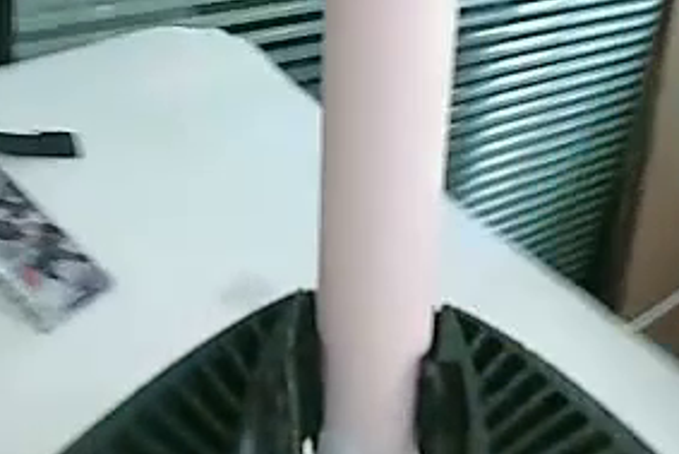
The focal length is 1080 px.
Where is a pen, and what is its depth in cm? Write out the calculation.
Pixel: (385, 8)
Endpoints: (320, 209), (439, 215)
Apparent size = √((439 - 320)² + (215 - 209)²) = 119 px
True size ≈ 1.3 cm
Distance = focal length × true size / apparent size = 1080 × 1.3 / 119 = 11.8 cm
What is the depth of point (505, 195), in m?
1.351
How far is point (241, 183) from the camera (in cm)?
69.2
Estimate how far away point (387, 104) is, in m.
0.113
